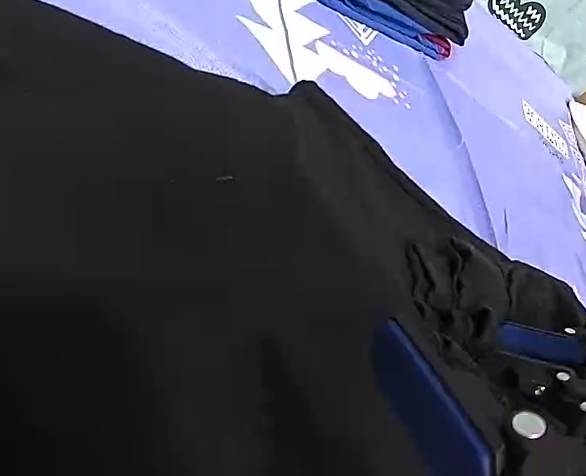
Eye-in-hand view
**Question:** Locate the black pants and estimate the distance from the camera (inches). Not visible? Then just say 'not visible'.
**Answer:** <42, 231>, 4.9 inches

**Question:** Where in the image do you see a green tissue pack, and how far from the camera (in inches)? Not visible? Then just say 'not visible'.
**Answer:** not visible

